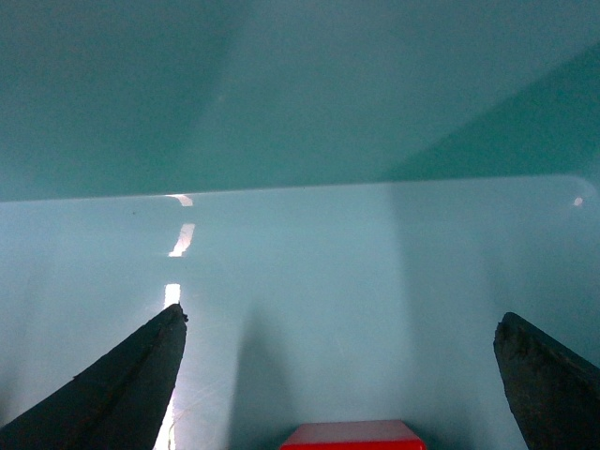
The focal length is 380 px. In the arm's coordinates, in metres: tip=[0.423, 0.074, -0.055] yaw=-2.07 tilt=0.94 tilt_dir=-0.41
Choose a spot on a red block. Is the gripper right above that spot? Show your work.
Red block: at (351, 433)
Where the gripper would land: (342, 330)
Error right in the picture: about 0.002 m
Error up in the picture: about -0.027 m
Picture right, in the arm's axes = (cos(yaw), sin(yaw)) = (cos(-2.07), sin(-2.07)) = (-0.479, -0.878)
Picture up, in the arm's axes = (-sin(yaw), cos(yaw)) = (0.878, -0.479)
Move = error right * picture right + error up * picture up = 0.002 * (-0.479, -0.878) + (-0.027) * (0.878, -0.479) = (-0.025, 0.011) m
Target = tip + move = (0.423, 0.074) + (-0.025, 0.011) = (0.398, 0.085) m
Length of the move = sqrt((-0.025)^2 + 0.011^2) = 0.027 m
Lined up (within 0.02 m)? 0.027 >= 0.02, so no
